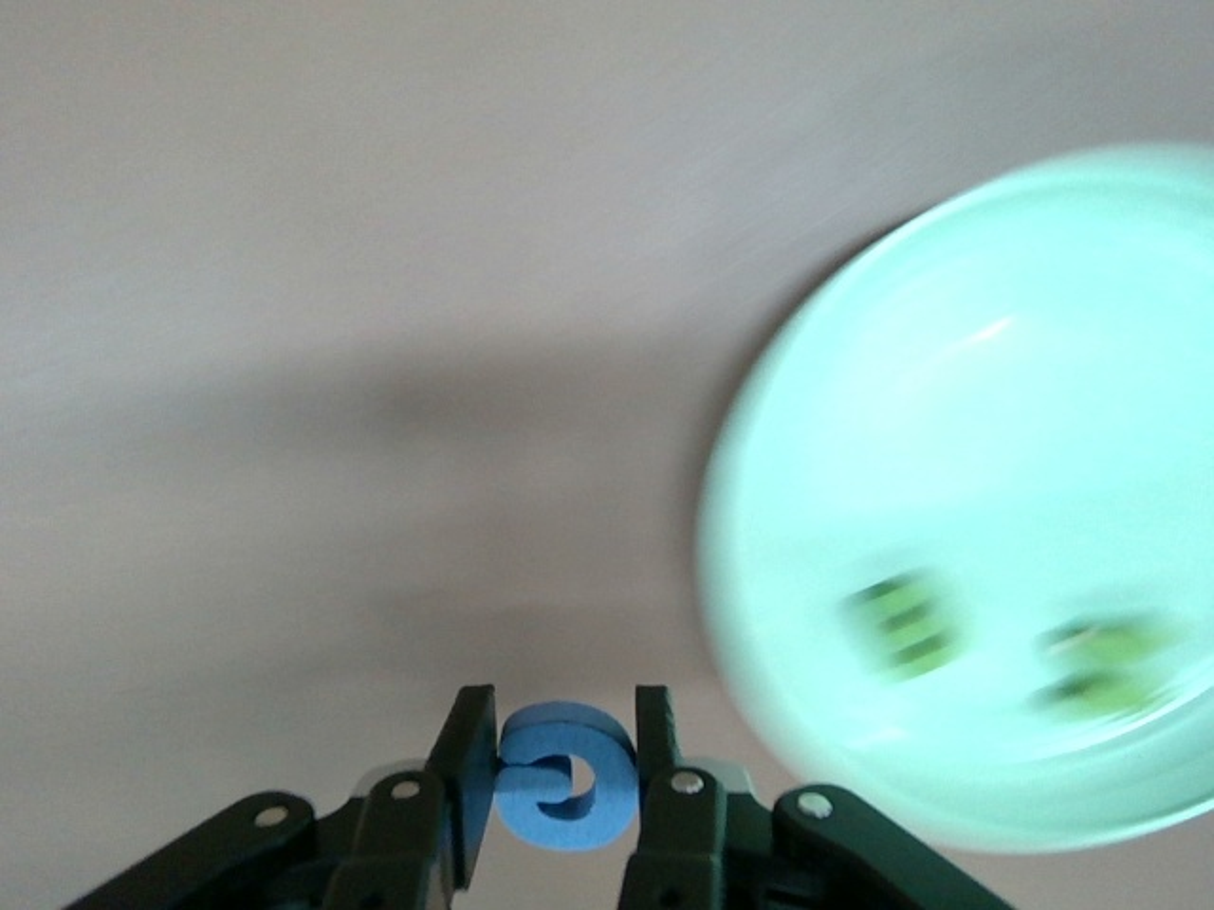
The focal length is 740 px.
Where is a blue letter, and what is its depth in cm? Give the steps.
Position in the image: (560, 797)
Edges: (566, 702), (566, 850)
Size in the image = 850 − 702 = 148 px
Actual size ≈ 3.2 cm
Distance from the camera = focal length × actual size / size in the image = 740 × 3.2 / 148 = 16.0 cm
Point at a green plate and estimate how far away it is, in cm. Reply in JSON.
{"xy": [956, 378], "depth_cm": 21.5}
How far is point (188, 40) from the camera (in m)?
0.203
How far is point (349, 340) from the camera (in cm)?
22.0
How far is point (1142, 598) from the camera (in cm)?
22.6
